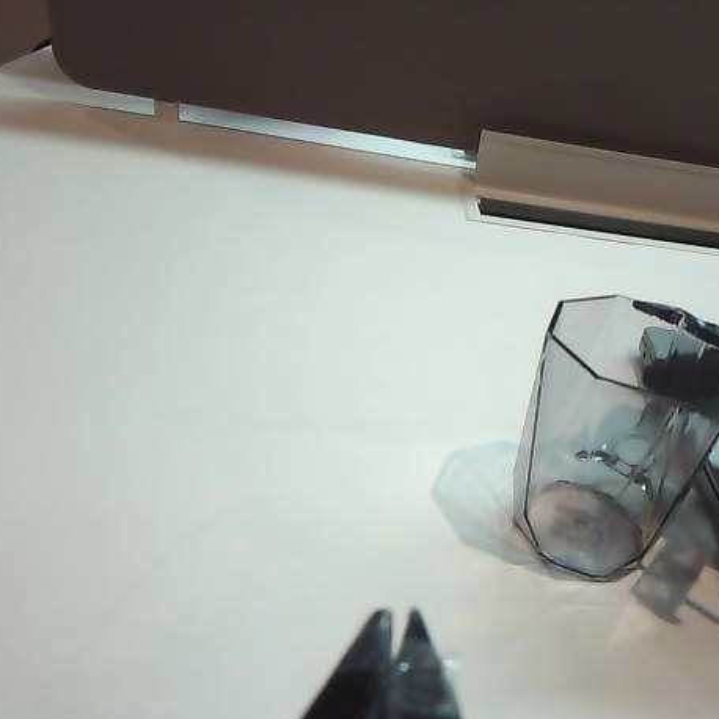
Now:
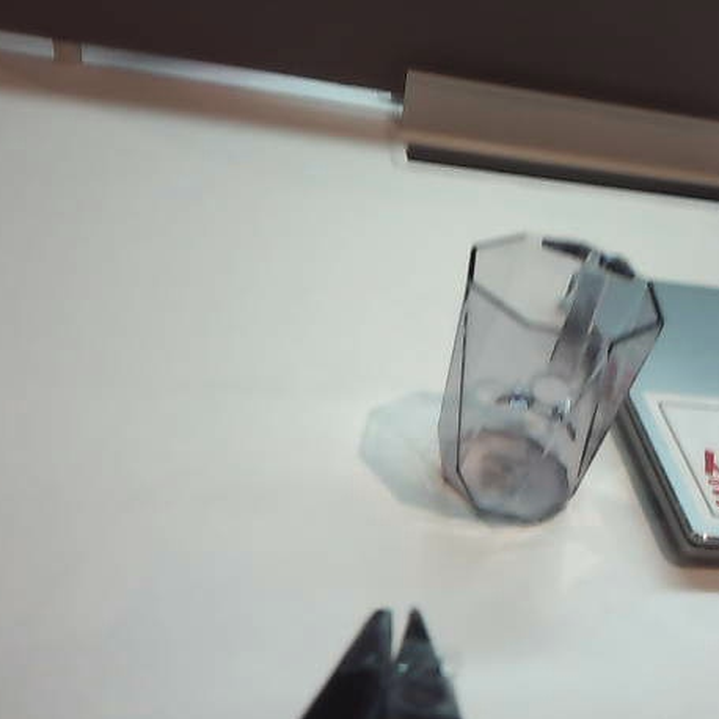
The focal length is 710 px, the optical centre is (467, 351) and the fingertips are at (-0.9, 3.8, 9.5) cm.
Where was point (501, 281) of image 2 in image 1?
[582, 338]
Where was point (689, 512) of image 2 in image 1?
out of view
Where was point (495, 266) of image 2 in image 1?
[582, 325]
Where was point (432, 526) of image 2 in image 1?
[497, 572]
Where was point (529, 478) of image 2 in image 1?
[601, 532]
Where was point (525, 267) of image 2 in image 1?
[613, 328]
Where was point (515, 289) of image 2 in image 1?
[596, 346]
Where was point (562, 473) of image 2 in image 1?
[635, 530]
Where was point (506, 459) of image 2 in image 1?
[578, 512]
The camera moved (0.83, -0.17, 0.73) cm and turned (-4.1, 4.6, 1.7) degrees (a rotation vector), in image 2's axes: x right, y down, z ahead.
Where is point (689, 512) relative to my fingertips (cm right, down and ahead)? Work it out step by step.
Match in image 1: out of view, so can't triangulate
Estimated depth ≈ 30.7 cm
Right of the camera = (x − centre x) × depth / focal length = (689 − 467) × 30.7 / 710 = 9.6 cm
Down from the camera = (y − centre y) × depth / focal length = (512 − 351) × 30.7 / 710 = 7.0 cm
Offset = (right, down, depth) − fingertips = (9.6, 7.0, 30.7) − (-0.9, 3.8, 9.5) = (10.5, 3.2, 21.2) cm
If I closed now, would that point be between the fingertips? no
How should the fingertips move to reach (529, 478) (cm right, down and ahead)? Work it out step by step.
Match in image 1: (601, 532)
Lens distortion: small
Corrected for the turn = (601, 532) rotated by (4.1, -4.6, -1.7) degrees = (546, 474)
Disparity in x = 546 − 529 = 17 px
Pixels from centre = 546 − 467 = 79 px
Depth = (focal length × move right − pixels from centre × move ahead) / disparity = (710 × 0.83 − 79 × 0.73) / 17 = (589.3 − 57.67) / 17 = 531.63 / 17 = 31.3 cm
Right of the camera = (x − centre x) × depth / focal length = (529 − 467) × 31.3 / 710 = 2.7 cm
Down from the camera = (y − centre y) × depth / focal length = (478 − 351) × 31.3 / 710 = 5.6 cm
Offset = (right, down, depth) − fingertips = (2.7, 5.6, 31.3) − (-0.9, 3.8, 9.5) = (3.6, 1.8, 21.8) cm
If I closed now, would that point be between the fingertips? no
